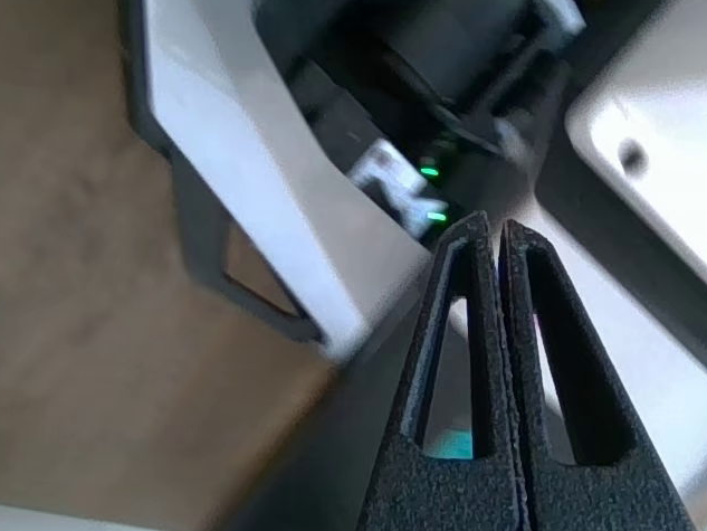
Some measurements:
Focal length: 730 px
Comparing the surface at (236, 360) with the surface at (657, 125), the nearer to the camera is the surface at (657, 125).
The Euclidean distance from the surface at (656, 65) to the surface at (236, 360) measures 0.820 metres.
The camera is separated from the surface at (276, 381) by 1.057 metres.
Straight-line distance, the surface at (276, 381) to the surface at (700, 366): 0.809 metres.
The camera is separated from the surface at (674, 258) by 0.295 metres.
